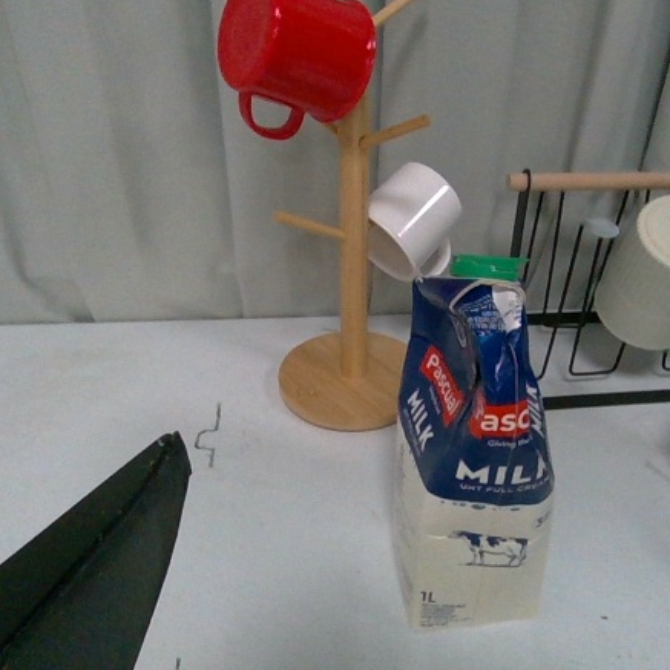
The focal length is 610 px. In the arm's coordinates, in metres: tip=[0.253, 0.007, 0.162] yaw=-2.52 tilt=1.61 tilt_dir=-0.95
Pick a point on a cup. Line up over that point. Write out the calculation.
Cup: at (298, 48)
Going straight down, the gripper lands: below the image
Offset right in the image ~ -0.050 m
Offset up in the image ~ 0.283 m
Image right, in the arm's axes = (cos(yaw), sin(yaw)) = (cos(-2.52), sin(-2.52)) = (-0.813, -0.582)
Image up, in the arm's axes = (-sin(yaw), cos(yaw)) = (0.582, -0.813)
Move = offset right * image right + offset up * image up = -0.050 * (-0.813, -0.582) + 0.283 * (0.582, -0.813) = (0.205, -0.201) m
Target = tip + move = (0.253, 0.007) + (0.205, -0.201) = (0.458, -0.194) m
Distance to move = sqrt(0.205**2 + (-0.201)**2) = 0.287 m
Lined up already (within 0.02 m)? 0.287 >= 0.02, so no
